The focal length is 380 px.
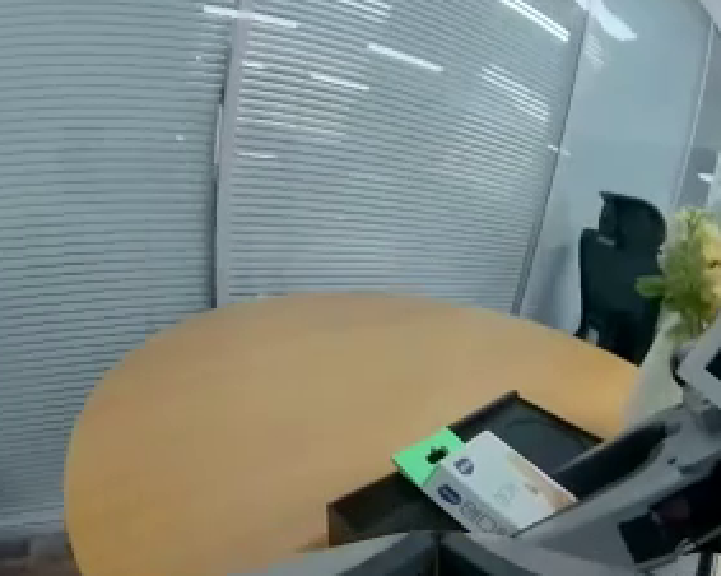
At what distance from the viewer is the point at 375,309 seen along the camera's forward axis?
2.958ft

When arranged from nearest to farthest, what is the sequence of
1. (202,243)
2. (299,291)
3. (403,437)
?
(403,437), (202,243), (299,291)

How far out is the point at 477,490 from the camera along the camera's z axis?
16.7 cm

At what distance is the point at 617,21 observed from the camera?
1.185 metres

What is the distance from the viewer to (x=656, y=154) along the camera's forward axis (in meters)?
1.527

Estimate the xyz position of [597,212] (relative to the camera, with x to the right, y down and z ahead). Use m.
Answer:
(1.009, -0.358, 1.476)

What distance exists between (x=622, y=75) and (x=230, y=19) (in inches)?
57.05

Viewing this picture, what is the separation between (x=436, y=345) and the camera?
2.352ft

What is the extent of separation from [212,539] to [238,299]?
778mm

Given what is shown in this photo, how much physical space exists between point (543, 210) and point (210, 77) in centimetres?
115.0

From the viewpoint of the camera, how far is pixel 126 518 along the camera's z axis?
0.276 meters

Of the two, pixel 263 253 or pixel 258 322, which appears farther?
pixel 263 253

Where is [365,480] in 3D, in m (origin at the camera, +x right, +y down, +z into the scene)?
(0.001, 0.188, 0.349)

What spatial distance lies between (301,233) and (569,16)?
3.883 ft

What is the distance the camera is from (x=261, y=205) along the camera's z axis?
37.77 inches

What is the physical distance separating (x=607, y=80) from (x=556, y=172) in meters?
0.466

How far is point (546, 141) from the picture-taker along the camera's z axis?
48.99 inches

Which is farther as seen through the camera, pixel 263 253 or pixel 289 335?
pixel 263 253

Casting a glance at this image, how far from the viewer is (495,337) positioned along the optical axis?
0.799m

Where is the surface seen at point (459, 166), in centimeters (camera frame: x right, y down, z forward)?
(29.4, -37.7, 114.3)

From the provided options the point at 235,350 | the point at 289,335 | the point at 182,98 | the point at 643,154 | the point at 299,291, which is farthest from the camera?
the point at 643,154

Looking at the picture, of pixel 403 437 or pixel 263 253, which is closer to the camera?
pixel 403 437

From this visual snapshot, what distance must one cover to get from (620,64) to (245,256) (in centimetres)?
158.1
